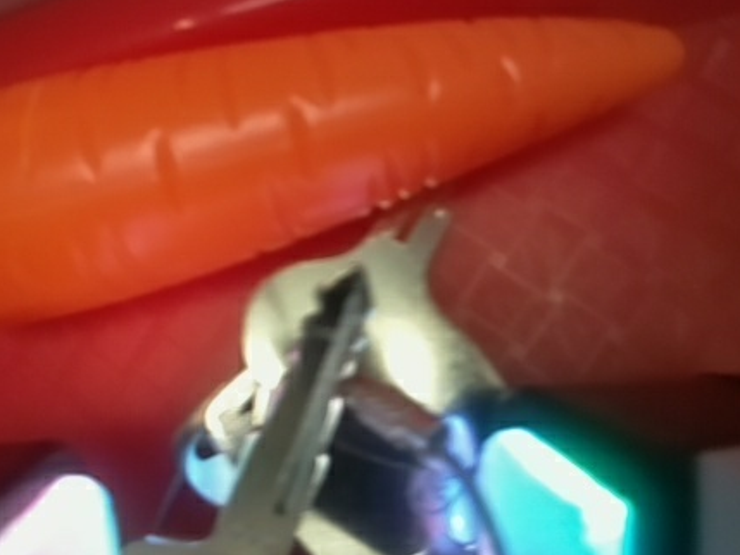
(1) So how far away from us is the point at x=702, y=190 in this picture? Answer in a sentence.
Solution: From where the picture was taken, the point at x=702, y=190 is about 6.8 centimetres away.
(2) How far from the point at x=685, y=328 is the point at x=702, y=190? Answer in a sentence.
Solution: Measured in 3D, the distance from the point at x=702, y=190 to the point at x=685, y=328 is 1.6 centimetres.
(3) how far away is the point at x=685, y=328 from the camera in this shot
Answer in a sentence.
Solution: The range from the camera to the point at x=685, y=328 is 6.7 centimetres.
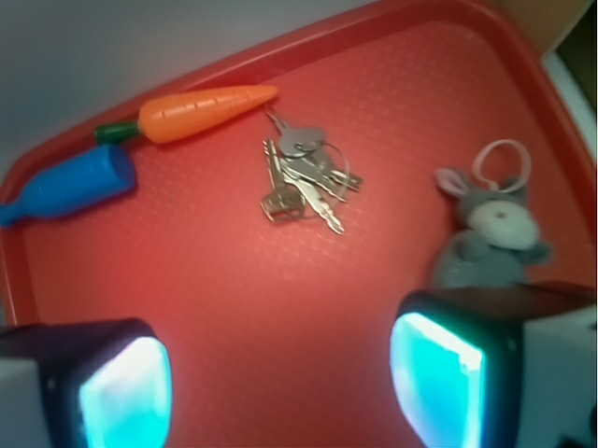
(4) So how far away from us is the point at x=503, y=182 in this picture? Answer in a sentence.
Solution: From where the picture was taken, the point at x=503, y=182 is about 18.5 centimetres away.
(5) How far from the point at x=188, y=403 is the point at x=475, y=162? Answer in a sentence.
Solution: Measured in 3D, the distance from the point at x=475, y=162 to the point at x=188, y=403 is 23.6 centimetres.
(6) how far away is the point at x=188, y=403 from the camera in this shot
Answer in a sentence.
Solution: The range from the camera to the point at x=188, y=403 is 18.8 centimetres.
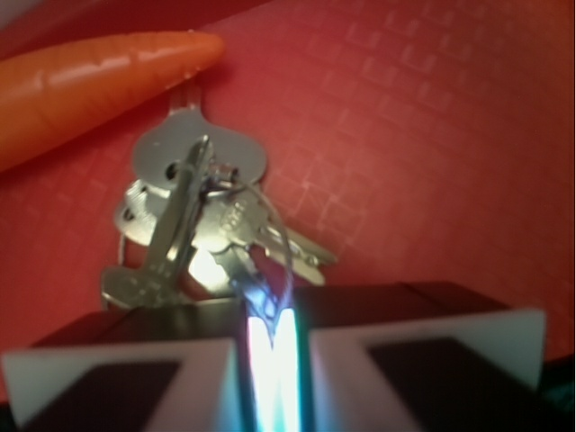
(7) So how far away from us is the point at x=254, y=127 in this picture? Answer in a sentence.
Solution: From where the picture was taken, the point at x=254, y=127 is about 7.8 centimetres away.
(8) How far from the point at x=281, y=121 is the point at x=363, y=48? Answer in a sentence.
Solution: Measured in 3D, the distance from the point at x=363, y=48 to the point at x=281, y=121 is 2.9 centimetres.
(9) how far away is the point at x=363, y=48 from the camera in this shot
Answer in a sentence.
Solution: The range from the camera to the point at x=363, y=48 is 7.7 centimetres.
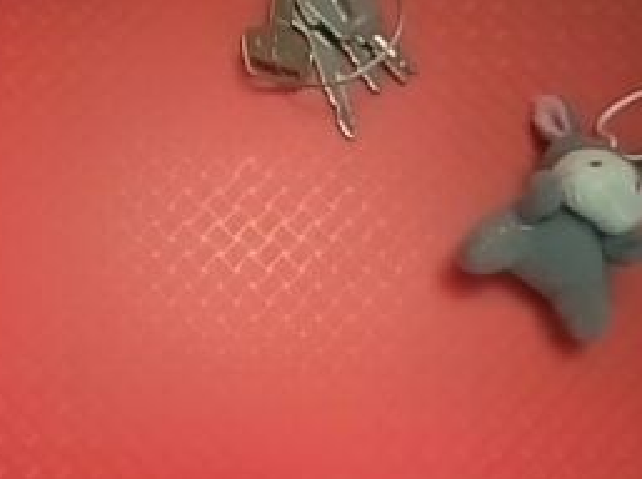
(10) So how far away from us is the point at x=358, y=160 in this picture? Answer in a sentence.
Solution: From where the picture was taken, the point at x=358, y=160 is about 30.9 centimetres away.
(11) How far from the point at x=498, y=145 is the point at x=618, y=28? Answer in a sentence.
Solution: Measured in 3D, the distance from the point at x=618, y=28 to the point at x=498, y=145 is 6.8 centimetres.
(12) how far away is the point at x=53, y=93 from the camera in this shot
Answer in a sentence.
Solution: The range from the camera to the point at x=53, y=93 is 30.3 centimetres.
